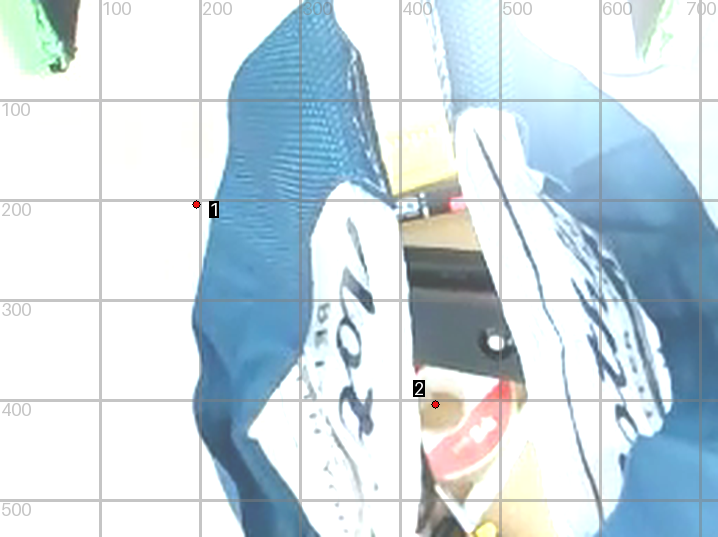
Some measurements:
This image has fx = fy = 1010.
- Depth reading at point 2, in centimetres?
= 43.5
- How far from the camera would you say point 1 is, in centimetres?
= 48.1
